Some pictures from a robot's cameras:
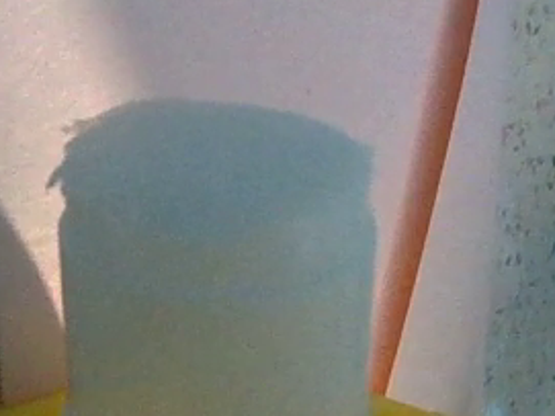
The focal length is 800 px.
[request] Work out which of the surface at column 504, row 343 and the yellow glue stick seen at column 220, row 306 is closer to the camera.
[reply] The yellow glue stick seen at column 220, row 306
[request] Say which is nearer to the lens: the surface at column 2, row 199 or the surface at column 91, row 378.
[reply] The surface at column 91, row 378
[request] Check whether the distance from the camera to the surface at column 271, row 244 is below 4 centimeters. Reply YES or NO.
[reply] NO
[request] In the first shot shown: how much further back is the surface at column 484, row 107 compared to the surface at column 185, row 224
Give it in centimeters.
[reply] 10.7 centimeters
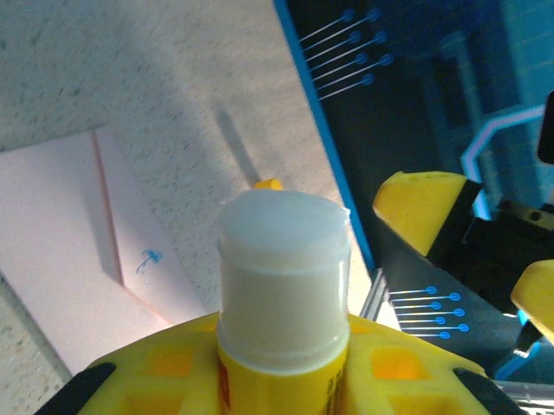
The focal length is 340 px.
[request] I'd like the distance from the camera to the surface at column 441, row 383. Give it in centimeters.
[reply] 5.9 centimeters
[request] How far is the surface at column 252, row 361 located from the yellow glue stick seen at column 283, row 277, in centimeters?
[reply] 1.7 centimeters
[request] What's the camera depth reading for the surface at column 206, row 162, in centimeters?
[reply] 34.4 centimeters
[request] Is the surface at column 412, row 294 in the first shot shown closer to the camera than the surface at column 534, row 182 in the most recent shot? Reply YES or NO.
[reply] YES
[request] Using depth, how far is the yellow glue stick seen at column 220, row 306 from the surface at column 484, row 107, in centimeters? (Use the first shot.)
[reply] 11.7 centimeters
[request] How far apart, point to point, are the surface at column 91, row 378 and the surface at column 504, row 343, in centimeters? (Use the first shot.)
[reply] 14.2 centimeters
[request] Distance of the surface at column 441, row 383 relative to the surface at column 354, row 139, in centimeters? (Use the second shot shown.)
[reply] 61.2 centimeters
